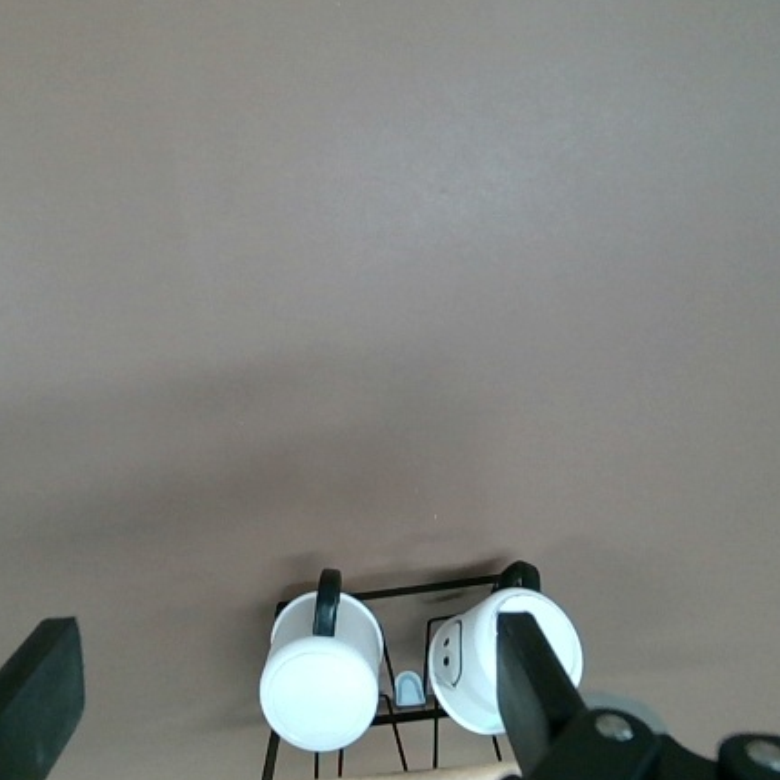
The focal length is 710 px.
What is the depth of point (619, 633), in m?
0.644
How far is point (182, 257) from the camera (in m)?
0.607
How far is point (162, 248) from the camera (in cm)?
60.6
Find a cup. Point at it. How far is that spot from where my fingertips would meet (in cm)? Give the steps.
Where the fingertips would meet: pixel (291, 626), depth ~ 16.4 cm
Cup: pixel (319, 680), depth ~ 51.1 cm
Forward = object depth - fingertip depth = 51.1 - 16.4 = 34.7 cm
Right of the fingertips ~ -0.3 cm
Down from the fingertips ~ 16.7 cm
Distance = sqrt(forward**2 + right**2 + down**2) = sqrt(34.7**2 + (-0.3)**2 + 16.7**2) = 38.5 cm
